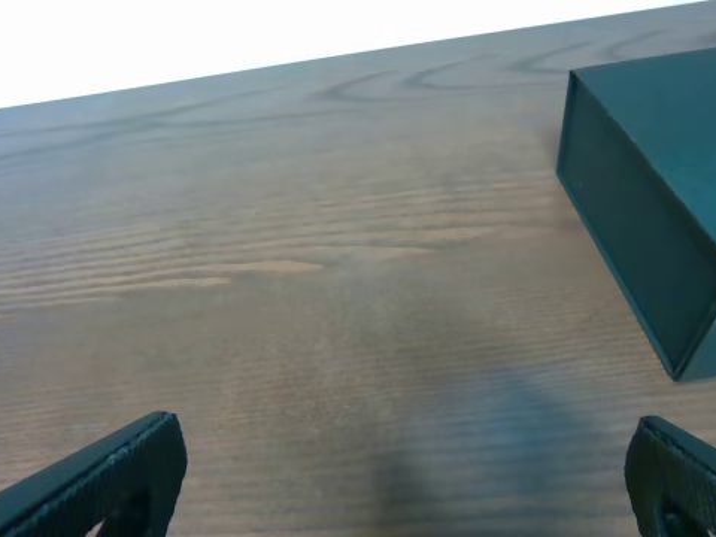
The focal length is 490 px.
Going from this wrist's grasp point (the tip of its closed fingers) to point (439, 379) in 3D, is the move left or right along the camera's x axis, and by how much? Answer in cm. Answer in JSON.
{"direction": "right", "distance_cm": 3.5}

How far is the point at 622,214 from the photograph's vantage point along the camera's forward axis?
0.26 meters

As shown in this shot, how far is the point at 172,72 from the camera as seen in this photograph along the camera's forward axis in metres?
0.59

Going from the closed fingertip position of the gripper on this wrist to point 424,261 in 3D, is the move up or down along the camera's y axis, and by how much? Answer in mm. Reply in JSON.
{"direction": "up", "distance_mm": 38}

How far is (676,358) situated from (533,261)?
0.329ft

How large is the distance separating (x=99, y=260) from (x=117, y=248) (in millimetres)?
15

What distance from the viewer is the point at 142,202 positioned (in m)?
0.42

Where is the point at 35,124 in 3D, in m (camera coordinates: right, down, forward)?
(-0.353, -0.159, 0.564)

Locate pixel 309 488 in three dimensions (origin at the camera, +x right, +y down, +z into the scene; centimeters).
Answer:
(-2.2, 10.2, 22.6)

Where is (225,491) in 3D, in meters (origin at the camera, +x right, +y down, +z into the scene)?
(-0.061, 0.105, 0.233)

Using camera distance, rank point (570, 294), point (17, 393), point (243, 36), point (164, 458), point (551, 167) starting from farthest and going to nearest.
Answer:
point (243, 36) > point (551, 167) > point (17, 393) > point (570, 294) > point (164, 458)

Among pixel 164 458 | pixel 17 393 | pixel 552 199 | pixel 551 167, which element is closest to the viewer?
pixel 164 458

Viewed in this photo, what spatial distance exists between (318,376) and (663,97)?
247 mm

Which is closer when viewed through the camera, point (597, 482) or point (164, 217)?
point (597, 482)

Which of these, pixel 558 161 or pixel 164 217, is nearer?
pixel 558 161

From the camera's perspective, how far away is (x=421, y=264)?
1.026 feet

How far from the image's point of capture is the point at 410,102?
46.5 centimetres

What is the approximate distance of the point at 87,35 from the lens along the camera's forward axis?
1.840 feet

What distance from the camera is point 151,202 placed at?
0.42 m

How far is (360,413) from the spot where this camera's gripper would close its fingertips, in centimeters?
15.8

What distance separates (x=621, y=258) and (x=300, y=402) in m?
0.20

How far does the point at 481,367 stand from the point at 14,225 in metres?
0.40

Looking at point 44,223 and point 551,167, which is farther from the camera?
point 44,223

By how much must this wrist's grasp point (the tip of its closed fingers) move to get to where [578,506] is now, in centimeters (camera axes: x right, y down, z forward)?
(8.6, 6.8, 10.3)

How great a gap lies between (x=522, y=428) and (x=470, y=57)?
0.43m

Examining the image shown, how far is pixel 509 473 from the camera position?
0.698ft

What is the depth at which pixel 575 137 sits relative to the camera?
1.005 feet
